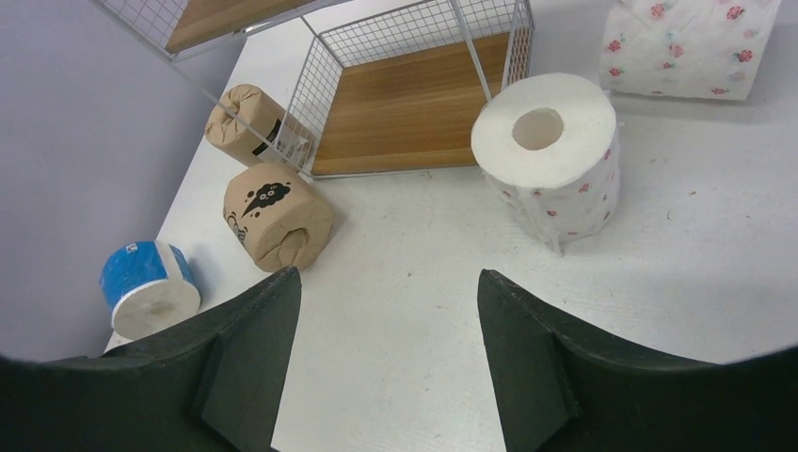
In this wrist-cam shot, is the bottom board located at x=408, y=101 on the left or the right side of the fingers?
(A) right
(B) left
A
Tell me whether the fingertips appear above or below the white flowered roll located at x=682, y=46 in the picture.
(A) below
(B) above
A
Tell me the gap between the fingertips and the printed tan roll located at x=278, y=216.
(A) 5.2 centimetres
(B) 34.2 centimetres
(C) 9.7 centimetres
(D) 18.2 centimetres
B
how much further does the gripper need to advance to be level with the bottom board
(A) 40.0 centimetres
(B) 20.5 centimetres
A
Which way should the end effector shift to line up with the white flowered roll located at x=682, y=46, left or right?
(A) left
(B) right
B
